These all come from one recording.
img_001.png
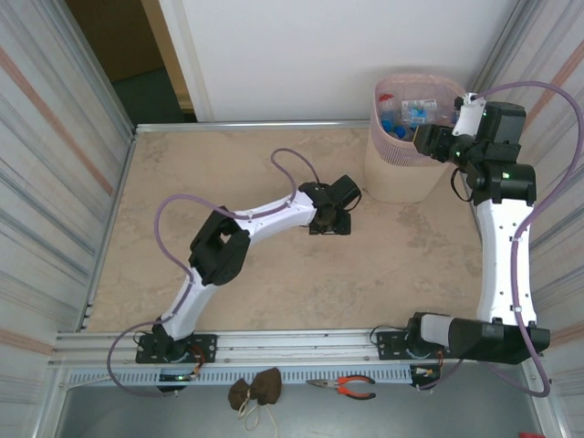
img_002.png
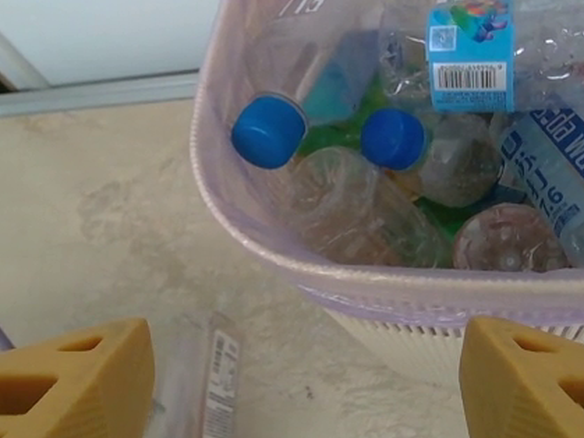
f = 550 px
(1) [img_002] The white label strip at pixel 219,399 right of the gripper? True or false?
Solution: false
